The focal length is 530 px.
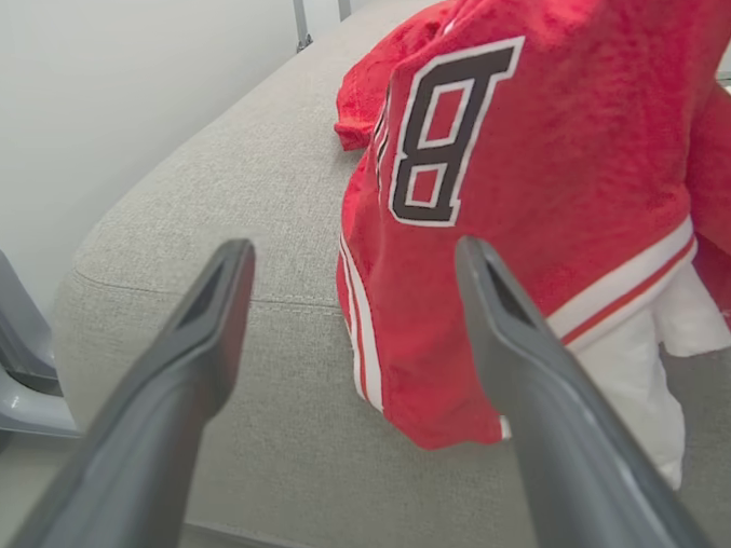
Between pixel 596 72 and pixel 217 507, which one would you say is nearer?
pixel 596 72

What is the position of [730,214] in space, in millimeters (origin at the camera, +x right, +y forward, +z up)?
(121, 170, 20)

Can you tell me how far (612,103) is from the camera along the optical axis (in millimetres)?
154

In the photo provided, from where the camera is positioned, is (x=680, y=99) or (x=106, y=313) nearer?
(x=680, y=99)

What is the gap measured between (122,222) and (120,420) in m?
0.37

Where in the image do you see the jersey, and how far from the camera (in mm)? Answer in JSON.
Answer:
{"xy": [543, 148], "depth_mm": 160}

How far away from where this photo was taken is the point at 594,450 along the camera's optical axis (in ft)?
0.21

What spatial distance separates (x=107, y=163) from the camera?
0.77 meters

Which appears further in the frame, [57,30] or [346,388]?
[57,30]

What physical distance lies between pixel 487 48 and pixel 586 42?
0.092 feet

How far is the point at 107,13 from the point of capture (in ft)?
2.41

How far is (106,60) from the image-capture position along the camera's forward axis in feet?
2.43

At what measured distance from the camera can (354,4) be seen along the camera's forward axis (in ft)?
4.65

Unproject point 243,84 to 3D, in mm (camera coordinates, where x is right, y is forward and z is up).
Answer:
(-271, 1139, 424)

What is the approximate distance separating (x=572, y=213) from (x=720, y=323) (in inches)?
3.02

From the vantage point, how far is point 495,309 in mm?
83

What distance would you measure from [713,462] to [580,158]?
0.19 m

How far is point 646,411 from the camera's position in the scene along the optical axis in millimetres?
201
